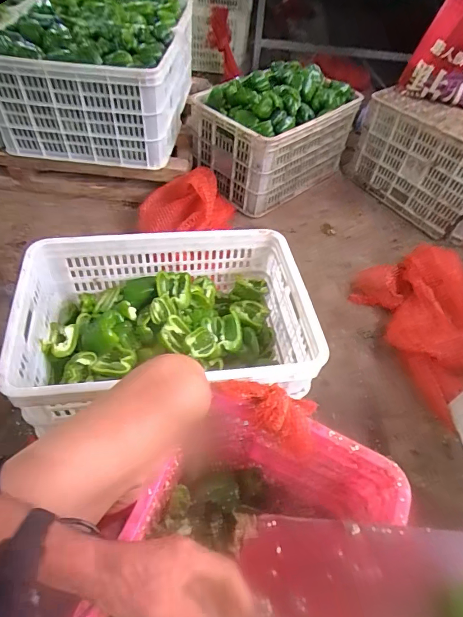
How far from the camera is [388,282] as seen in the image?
113.2 centimetres

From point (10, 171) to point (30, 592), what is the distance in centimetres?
117.8

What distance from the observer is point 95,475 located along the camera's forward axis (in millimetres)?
398

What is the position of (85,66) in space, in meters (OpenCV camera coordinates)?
(-0.346, -0.573, 0.924)

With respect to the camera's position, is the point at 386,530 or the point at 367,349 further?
the point at 367,349

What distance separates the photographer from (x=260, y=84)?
1.223 meters

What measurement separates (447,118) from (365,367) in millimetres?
859

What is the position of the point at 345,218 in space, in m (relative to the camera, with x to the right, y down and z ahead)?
(0.397, -0.315, 1.384)

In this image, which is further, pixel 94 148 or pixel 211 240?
pixel 94 148

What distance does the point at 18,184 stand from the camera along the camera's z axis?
1.205 meters

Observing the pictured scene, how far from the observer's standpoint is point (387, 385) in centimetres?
99.1

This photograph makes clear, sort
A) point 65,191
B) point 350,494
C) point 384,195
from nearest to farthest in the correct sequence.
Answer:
point 350,494 → point 65,191 → point 384,195

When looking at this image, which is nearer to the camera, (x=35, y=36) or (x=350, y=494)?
(x=350, y=494)

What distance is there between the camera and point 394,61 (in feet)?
5.845

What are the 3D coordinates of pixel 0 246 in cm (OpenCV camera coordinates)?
(-65.4, -17.5, 110.2)

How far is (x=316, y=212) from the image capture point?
54.41 inches

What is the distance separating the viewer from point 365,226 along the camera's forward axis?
1374 mm

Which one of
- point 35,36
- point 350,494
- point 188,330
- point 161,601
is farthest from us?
point 35,36

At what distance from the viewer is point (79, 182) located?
3.986 ft

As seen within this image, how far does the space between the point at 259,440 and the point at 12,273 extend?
80.6cm

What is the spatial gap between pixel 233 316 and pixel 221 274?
149 millimetres

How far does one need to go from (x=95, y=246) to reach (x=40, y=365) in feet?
0.843

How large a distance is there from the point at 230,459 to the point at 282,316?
30.9 centimetres
